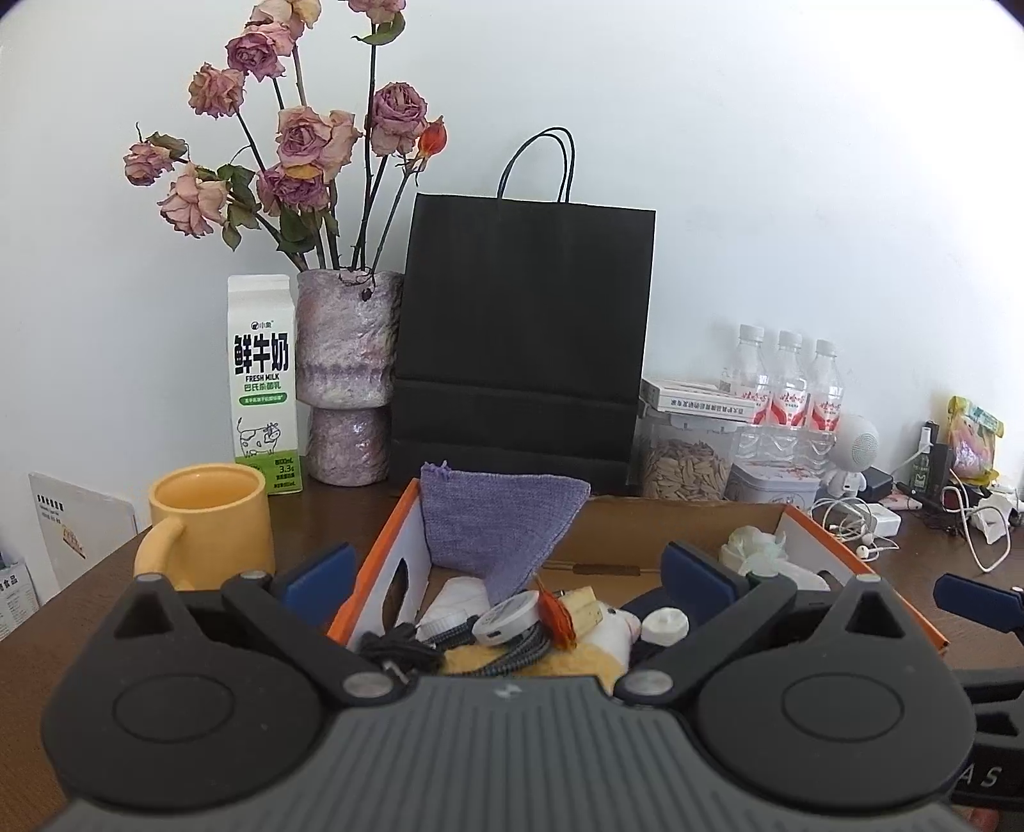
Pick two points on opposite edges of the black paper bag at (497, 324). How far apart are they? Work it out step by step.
True span ≈ 24.8 cm
Edge pixels: (401, 315), (643, 339)
Span in pixels = √((643 − 401)² + (339 − 315)²) = 243 px
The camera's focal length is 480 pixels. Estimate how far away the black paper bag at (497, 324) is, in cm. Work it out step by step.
Depth = focal length × true span / span in pixels = 480 × 24.8 / 243 = 49.0 cm
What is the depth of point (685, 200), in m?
0.533
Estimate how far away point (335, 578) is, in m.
0.114
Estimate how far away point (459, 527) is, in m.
0.351
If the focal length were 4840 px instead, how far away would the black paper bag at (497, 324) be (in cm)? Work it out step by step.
Depth = focal length × true span / span in pixels = 4840 × 24.8 / 243 = 494.0 cm
